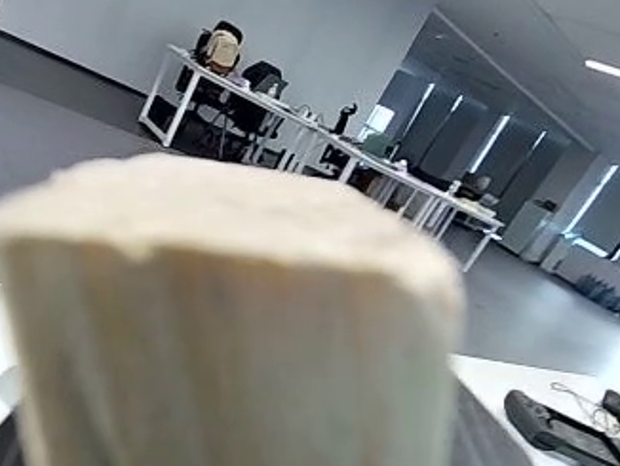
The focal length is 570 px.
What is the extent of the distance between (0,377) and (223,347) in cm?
38.7

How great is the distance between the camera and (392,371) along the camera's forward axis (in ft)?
0.17

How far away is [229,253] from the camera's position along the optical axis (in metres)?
0.05

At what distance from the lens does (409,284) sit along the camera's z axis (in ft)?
0.16

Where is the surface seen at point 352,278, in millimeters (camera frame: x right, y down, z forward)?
(4, 4, 49)

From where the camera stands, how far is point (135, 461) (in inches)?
1.96

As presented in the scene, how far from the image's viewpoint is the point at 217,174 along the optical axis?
6.9 centimetres

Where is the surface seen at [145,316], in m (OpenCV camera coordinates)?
(-0.014, 0.007, 0.049)

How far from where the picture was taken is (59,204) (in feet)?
0.17

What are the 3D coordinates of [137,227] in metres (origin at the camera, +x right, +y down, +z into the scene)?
(-0.015, 0.000, 0.050)

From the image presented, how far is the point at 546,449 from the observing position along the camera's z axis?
752 millimetres

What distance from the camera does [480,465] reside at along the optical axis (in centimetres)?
6.4

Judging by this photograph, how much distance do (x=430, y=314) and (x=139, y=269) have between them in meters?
0.03

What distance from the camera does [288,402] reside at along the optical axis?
50 millimetres
